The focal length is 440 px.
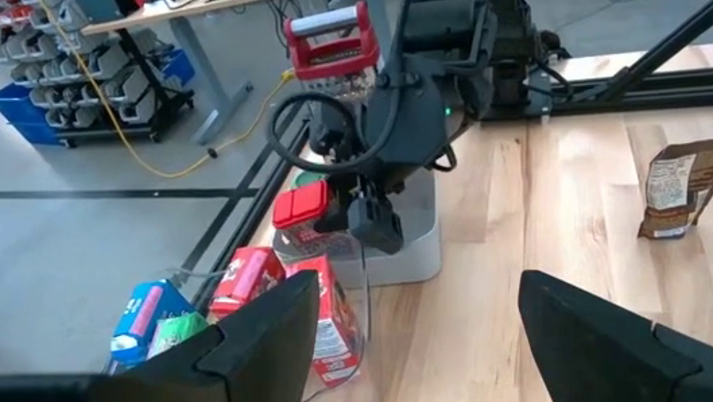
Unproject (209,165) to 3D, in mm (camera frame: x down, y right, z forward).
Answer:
(-215, -891, 2725)

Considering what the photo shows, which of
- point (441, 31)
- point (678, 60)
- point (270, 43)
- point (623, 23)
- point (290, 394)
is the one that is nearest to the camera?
point (290, 394)

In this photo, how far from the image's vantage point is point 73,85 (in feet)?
10.184

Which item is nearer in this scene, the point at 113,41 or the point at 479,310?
the point at 479,310

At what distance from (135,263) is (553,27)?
9.415ft

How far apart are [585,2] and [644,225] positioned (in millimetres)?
3177

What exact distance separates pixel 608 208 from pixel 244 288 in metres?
0.433

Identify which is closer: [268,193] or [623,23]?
[268,193]

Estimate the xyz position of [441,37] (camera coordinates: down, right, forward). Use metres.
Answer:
(-0.133, 0.069, 0.356)

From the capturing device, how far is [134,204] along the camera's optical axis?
262.5 centimetres

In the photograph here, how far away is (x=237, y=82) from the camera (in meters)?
3.527

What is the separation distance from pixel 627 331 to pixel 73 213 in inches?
125.77

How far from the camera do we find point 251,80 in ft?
11.446

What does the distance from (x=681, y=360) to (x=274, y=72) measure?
143.72 inches

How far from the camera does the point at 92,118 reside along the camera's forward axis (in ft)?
10.694

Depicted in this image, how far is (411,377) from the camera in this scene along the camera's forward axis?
43.2cm

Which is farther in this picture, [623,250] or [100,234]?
[100,234]

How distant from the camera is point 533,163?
0.613 metres

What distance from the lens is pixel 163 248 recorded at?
222.8 cm

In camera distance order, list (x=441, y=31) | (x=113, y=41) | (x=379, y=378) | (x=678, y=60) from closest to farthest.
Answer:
(x=441, y=31) → (x=379, y=378) → (x=678, y=60) → (x=113, y=41)

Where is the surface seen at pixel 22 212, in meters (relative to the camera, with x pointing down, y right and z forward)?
(0.077, -2.149, 2.915)

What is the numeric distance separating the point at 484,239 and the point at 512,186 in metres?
0.102

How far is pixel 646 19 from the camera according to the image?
102.71 inches
